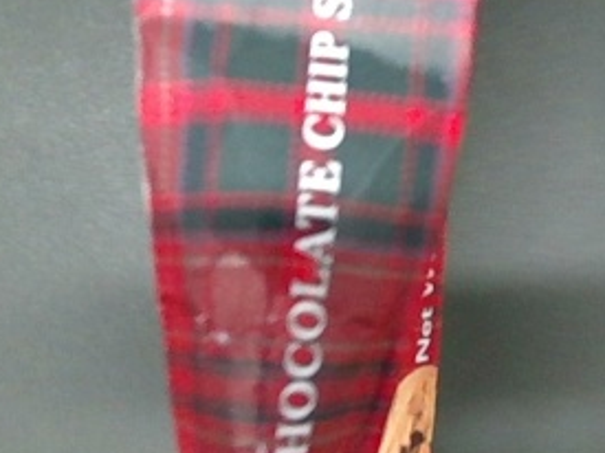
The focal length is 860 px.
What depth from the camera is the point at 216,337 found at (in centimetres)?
8.4

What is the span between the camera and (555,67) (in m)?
0.194

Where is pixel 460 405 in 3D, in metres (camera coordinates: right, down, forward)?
(0.037, 0.042, 0.196)

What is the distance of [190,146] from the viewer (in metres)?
0.081

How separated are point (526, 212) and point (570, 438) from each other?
0.178 feet

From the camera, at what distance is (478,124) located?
0.197 m

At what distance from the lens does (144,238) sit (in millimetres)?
205

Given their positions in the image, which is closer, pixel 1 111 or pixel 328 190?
pixel 328 190

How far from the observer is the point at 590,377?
0.193m

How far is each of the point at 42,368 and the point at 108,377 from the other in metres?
0.016

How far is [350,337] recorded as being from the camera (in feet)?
0.281

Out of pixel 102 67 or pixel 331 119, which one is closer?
pixel 331 119

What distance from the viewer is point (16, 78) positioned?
0.209m

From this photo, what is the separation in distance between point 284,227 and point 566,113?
132 mm

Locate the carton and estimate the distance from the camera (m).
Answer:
(309, 273), 0.082 m

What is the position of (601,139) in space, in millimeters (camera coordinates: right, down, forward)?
(69, -20, 193)

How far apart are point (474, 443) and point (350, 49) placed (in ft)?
0.459

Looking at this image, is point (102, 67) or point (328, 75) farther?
point (102, 67)
